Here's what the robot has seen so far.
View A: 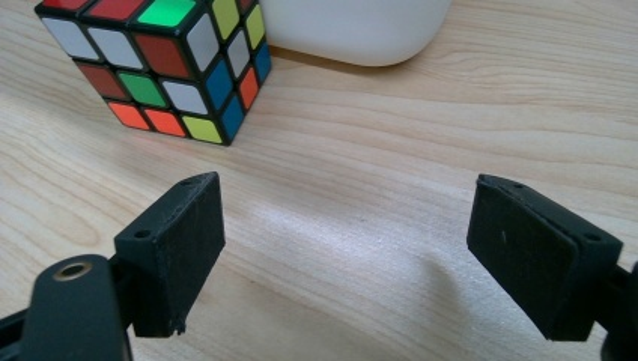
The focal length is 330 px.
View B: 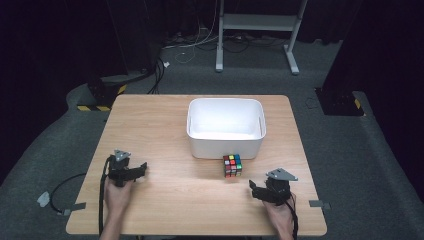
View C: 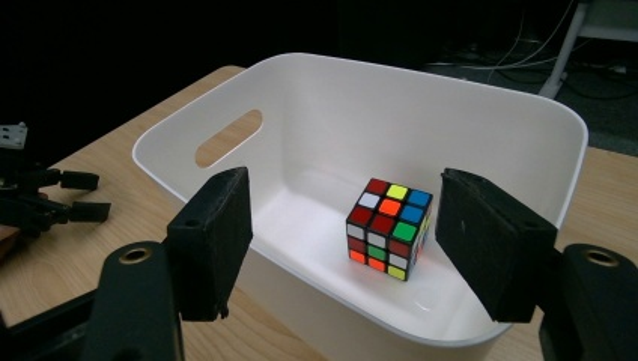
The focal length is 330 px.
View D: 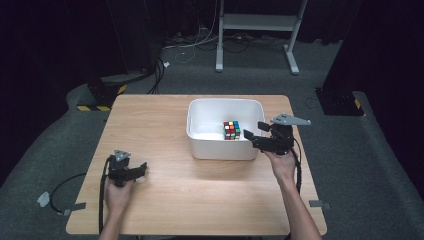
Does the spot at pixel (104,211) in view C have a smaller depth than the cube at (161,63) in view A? No
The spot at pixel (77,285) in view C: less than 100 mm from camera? No
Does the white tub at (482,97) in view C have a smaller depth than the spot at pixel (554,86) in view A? No
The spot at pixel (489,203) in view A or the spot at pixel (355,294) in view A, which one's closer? The spot at pixel (489,203) in view A
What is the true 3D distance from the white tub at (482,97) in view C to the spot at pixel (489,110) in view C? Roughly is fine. 11 mm
